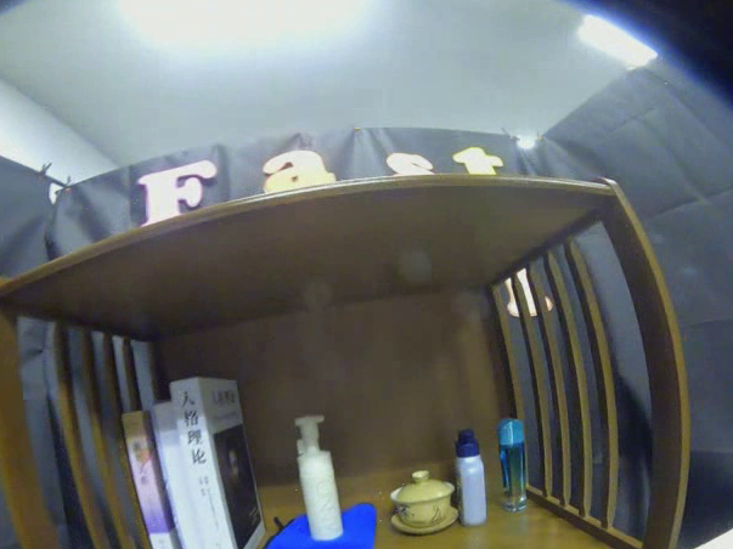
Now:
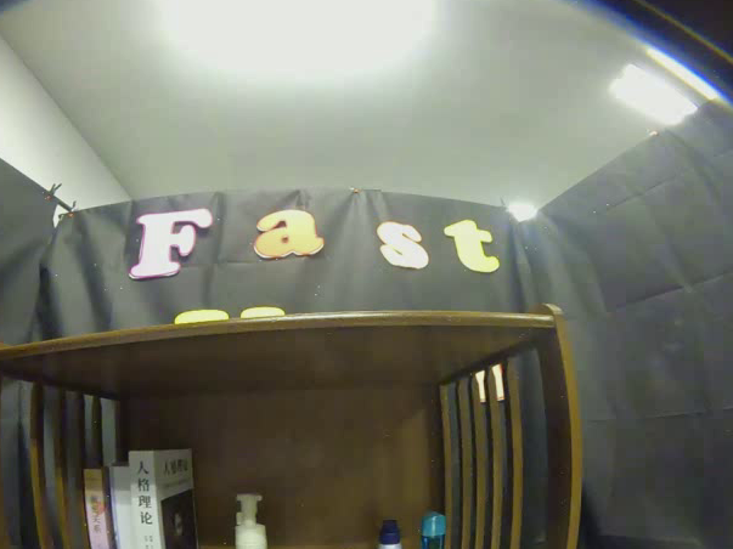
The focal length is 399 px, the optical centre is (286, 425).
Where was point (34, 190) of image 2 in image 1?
[24, 172]
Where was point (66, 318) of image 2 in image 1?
hidden
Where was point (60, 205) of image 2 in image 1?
[54, 183]
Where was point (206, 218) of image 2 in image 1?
[209, 168]
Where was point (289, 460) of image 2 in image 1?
[345, 384]
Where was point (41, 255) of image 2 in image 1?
[45, 230]
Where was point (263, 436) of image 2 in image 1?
[312, 361]
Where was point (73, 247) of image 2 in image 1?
[76, 217]
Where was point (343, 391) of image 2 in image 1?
[390, 305]
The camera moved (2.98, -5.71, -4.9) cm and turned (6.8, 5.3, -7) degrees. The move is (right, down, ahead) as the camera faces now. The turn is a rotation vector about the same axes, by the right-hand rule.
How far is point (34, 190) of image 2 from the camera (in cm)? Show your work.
In image 1: (24, 172)
Lens distortion: too large to triangulate
Depth ≈ 97.0 cm
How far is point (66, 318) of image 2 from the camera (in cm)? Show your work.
In image 1: hidden, so can't triangulate
Depth ≈ 103.9 cm
